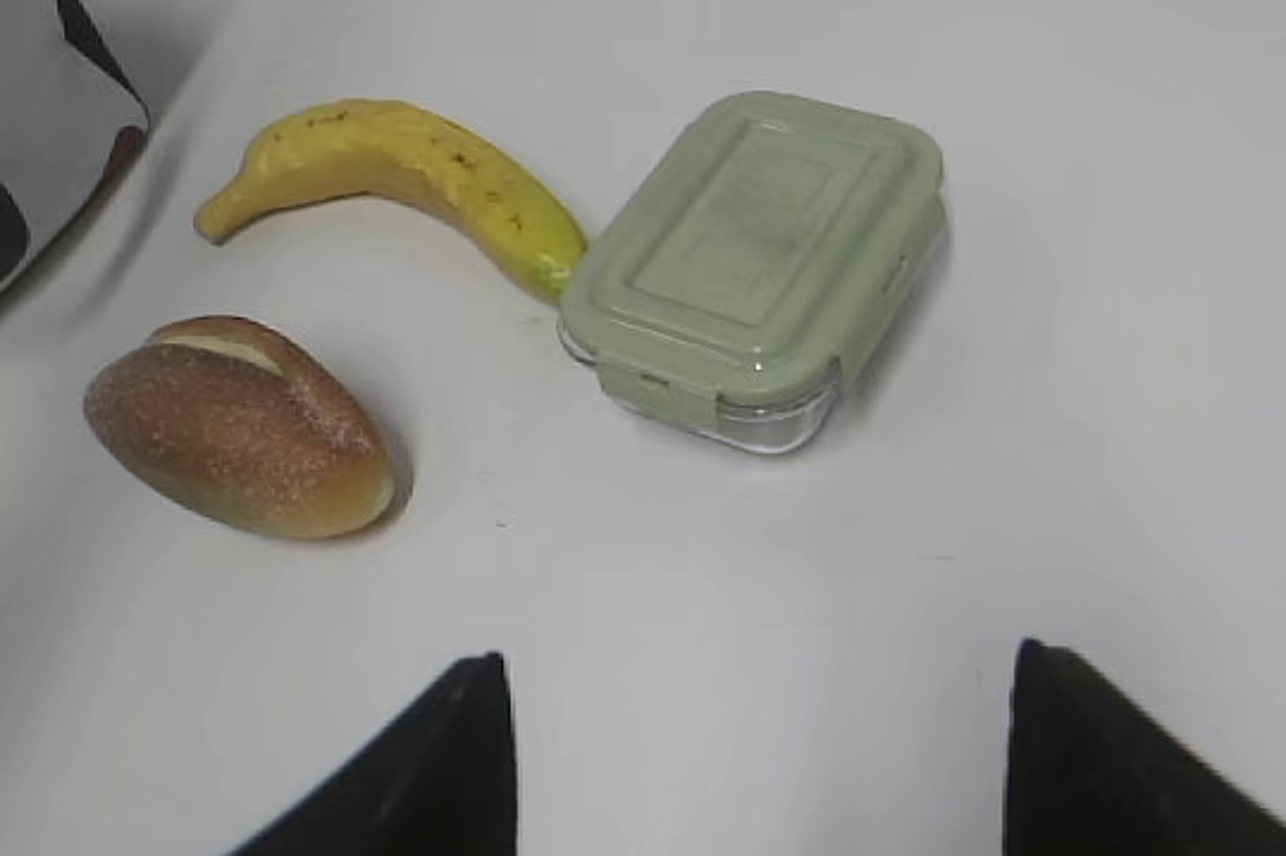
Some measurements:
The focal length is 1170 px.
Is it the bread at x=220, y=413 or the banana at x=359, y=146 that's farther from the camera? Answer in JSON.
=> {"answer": "banana"}
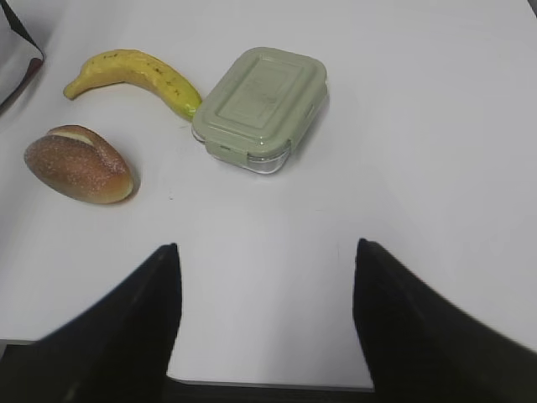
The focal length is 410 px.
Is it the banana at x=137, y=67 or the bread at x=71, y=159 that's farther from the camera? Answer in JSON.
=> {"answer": "banana"}
